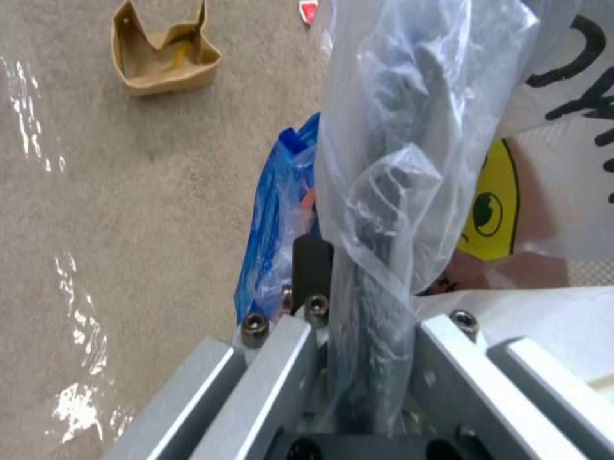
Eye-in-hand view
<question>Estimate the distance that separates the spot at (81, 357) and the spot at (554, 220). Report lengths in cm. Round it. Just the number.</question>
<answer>48</answer>
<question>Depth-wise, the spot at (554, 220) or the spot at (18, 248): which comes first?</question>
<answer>spot at (554, 220)</answer>
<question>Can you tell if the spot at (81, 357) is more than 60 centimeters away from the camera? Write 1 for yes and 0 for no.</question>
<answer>0</answer>
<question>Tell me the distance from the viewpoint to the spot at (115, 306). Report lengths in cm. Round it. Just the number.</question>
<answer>41</answer>
